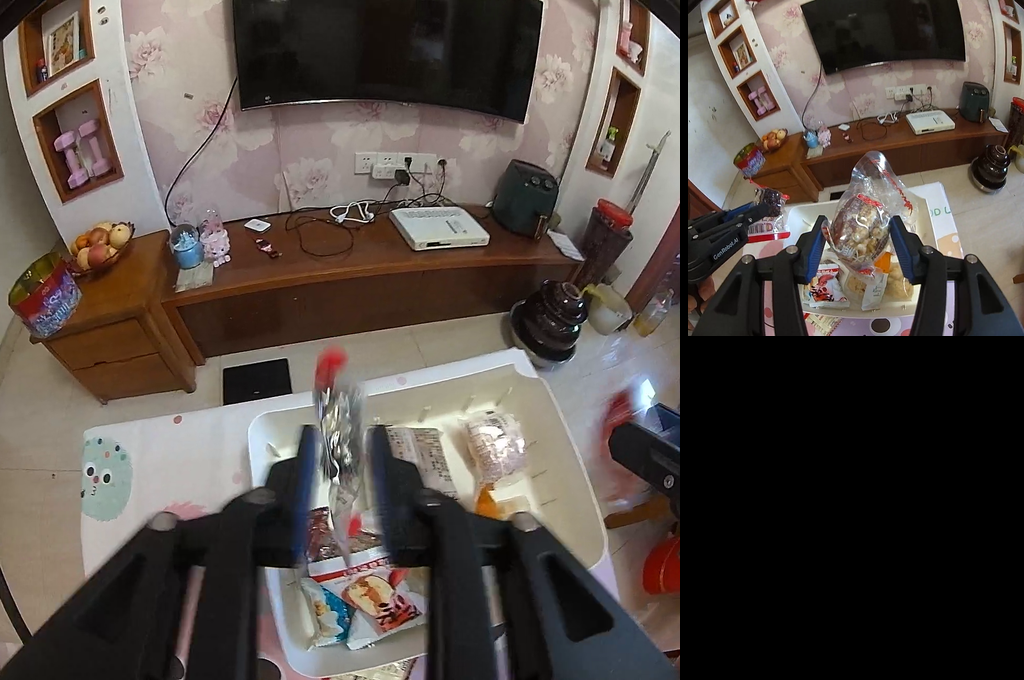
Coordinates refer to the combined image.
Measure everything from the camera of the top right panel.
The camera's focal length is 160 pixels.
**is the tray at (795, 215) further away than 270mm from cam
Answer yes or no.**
yes

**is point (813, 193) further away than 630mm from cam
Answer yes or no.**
yes

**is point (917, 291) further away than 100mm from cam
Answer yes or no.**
yes

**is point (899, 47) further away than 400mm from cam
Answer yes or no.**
yes

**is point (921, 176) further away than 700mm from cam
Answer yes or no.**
yes

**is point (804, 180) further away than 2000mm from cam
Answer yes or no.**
no

